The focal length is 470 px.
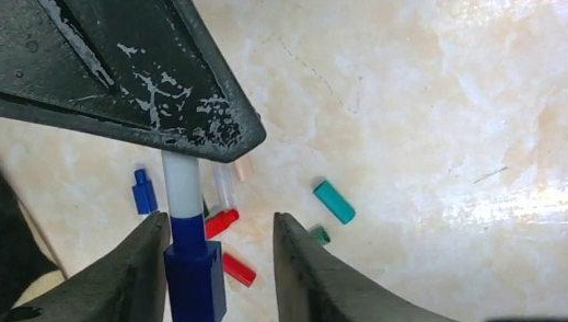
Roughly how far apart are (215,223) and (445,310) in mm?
167

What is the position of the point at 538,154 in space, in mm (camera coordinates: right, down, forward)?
(145, -3, 292)

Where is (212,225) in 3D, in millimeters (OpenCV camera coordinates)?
(-52, 47, 340)

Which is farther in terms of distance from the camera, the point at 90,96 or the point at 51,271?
the point at 51,271

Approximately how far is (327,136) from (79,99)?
0.754ft

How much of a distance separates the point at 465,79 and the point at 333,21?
0.08m

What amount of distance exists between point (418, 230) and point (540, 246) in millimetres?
69

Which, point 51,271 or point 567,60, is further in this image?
point 51,271

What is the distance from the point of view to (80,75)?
96mm

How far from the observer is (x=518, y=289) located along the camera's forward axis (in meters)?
0.32

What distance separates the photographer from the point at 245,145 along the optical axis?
0.11 m

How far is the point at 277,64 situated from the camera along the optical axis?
309 mm

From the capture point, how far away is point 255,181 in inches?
13.24

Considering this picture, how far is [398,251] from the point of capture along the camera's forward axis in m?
0.33

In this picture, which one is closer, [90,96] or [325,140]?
[90,96]

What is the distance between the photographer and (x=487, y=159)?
0.30 m

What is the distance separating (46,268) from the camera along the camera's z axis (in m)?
0.39

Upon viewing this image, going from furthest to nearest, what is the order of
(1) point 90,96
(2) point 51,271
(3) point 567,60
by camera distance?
(2) point 51,271
(3) point 567,60
(1) point 90,96

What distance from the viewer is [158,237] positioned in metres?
0.12

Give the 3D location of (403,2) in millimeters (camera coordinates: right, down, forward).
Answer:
(67, -91, 283)

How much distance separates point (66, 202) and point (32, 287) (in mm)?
77

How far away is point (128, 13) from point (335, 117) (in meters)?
0.23

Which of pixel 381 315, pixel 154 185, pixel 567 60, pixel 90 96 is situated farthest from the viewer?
pixel 154 185
